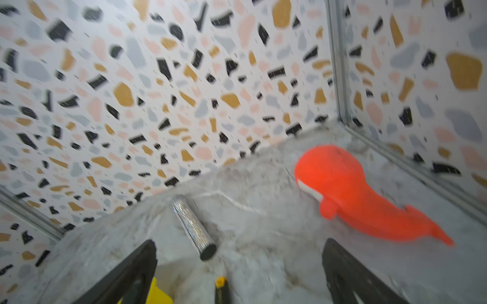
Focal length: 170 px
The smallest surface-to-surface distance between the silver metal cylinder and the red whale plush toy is 20 cm.
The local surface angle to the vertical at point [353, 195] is 70°.
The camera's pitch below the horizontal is 30°.
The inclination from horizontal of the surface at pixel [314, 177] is 45°.
